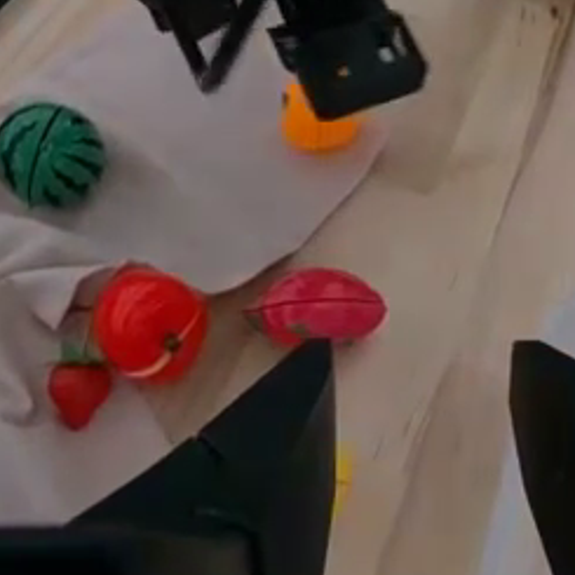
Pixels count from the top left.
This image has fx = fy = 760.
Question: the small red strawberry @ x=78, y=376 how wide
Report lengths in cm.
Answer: 3.0 centimeters

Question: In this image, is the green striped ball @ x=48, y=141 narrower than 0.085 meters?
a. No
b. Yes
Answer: b

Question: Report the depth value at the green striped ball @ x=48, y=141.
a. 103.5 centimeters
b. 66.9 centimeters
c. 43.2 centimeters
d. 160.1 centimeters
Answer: c

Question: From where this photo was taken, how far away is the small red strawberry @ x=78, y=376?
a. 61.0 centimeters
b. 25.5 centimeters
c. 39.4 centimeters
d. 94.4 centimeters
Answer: c

